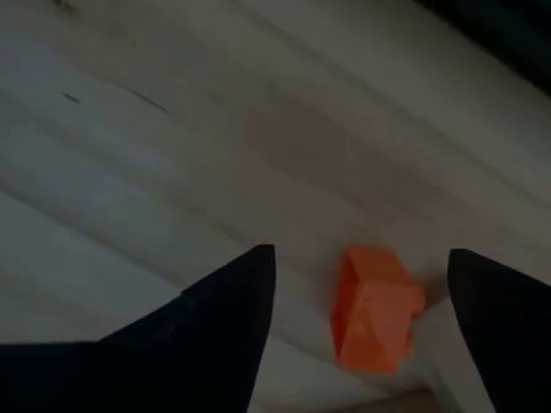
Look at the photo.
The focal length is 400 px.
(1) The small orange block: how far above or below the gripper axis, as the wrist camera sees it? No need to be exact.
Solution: 2 centimetres down.
